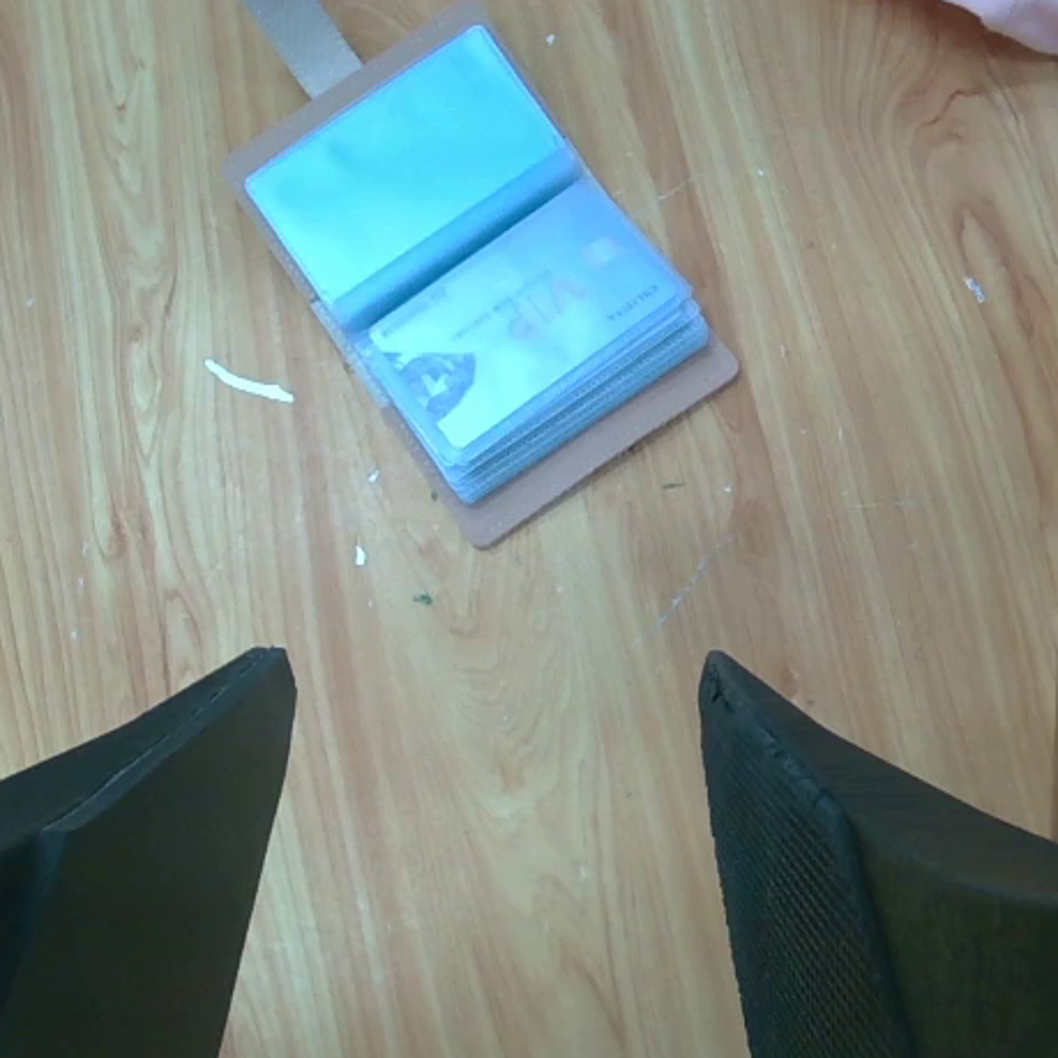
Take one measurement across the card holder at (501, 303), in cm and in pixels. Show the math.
Physical size ≈ 15.5 cm
Edge pixels: (349, 75), (610, 458)
Size in pixels = sqrt((610 - 349)^2 + (458 - 75)^2) = 463 px
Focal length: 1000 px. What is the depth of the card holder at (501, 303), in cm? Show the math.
Depth = focal length * physical size / size in pixels = 1000 * 15.5 / 463 = 33.5 cm
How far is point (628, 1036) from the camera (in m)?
0.29
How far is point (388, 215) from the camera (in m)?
0.32
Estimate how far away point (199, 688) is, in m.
0.13
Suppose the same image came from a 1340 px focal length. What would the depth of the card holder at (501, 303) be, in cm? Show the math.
Depth = focal length * physical size / size in pixels = 1340 * 15.5 / 463 = 44.9 cm
